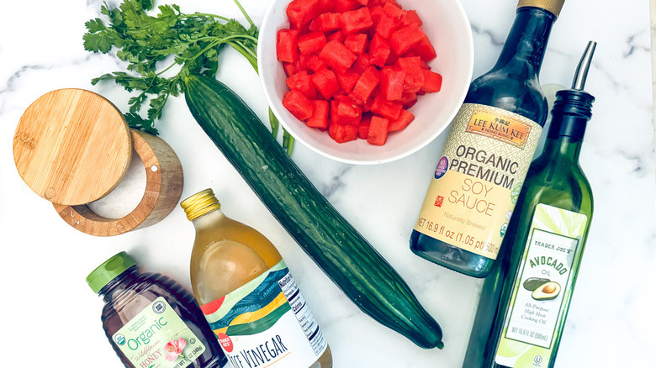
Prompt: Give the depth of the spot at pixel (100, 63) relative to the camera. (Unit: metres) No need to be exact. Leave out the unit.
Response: 0.51

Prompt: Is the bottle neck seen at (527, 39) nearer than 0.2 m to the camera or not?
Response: no

